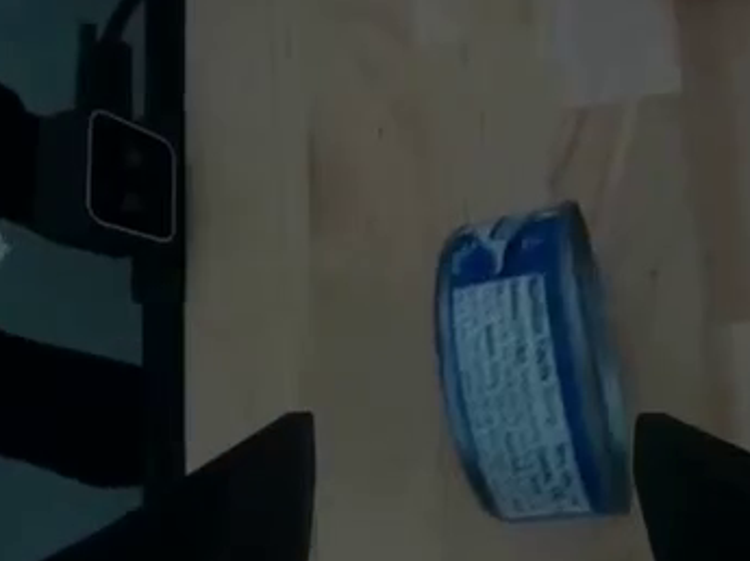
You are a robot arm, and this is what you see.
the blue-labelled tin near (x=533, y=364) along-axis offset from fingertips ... 3 centimetres.
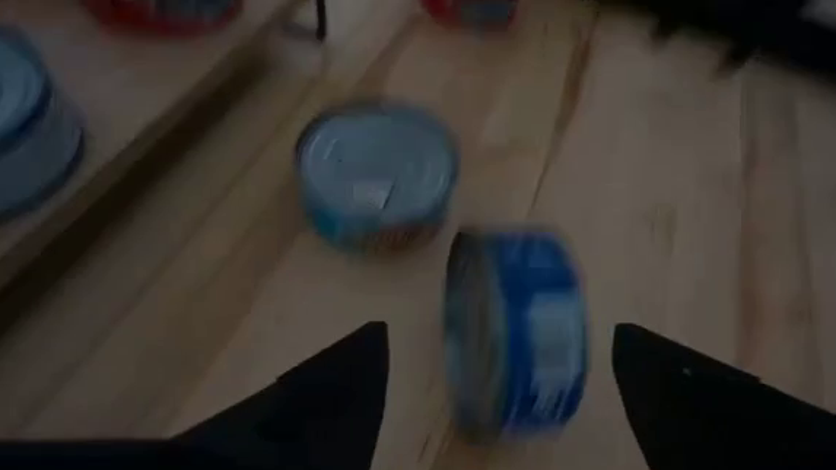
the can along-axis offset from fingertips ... 4 centimetres.
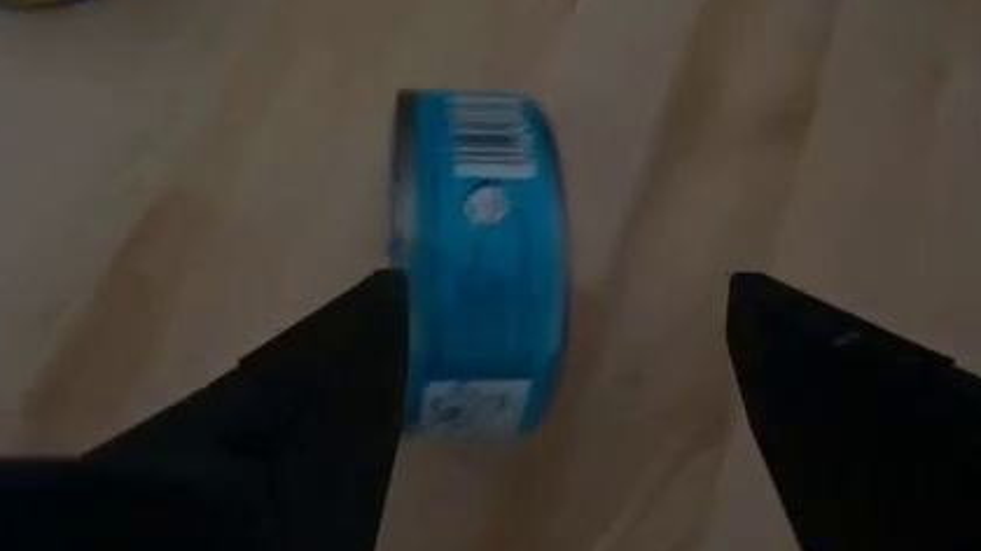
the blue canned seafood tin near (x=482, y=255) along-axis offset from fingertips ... 4 centimetres.
